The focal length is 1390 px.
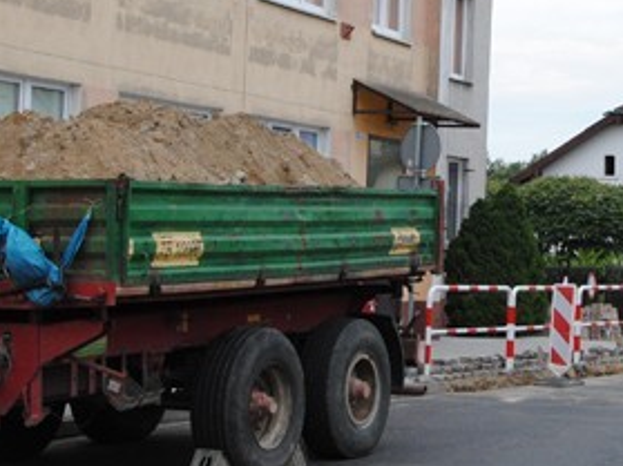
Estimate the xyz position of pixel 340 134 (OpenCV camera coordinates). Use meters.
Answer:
(0.42, -1.39, 19.86)

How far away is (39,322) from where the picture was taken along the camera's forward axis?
25.9ft

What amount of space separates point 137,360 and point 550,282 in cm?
2050

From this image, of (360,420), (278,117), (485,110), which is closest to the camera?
(360,420)

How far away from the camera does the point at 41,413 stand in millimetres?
7986

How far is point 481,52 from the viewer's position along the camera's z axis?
2471 cm

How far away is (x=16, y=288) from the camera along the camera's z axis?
25.1ft

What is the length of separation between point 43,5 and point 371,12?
673cm

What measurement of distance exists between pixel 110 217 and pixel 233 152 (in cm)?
225

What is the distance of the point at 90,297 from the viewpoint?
300 inches

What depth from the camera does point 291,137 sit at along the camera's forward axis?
10.8m

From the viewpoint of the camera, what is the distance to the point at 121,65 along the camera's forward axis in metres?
15.9

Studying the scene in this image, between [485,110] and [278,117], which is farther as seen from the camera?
[485,110]

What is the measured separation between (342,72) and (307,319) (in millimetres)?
10189

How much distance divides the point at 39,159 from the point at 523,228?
50.3ft

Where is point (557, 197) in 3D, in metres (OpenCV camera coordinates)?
(7.14, -1.06, 40.13)

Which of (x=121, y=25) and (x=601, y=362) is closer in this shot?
(x=121, y=25)

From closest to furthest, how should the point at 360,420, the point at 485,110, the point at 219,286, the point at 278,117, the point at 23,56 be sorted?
1. the point at 219,286
2. the point at 360,420
3. the point at 23,56
4. the point at 278,117
5. the point at 485,110

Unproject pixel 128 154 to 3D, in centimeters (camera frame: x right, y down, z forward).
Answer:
(-110, -47, 872)

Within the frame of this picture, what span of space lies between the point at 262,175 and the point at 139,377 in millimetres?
1787

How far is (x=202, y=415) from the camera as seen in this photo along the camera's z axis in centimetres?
875

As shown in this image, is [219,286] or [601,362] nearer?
[219,286]

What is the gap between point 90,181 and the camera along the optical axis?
7.64 meters
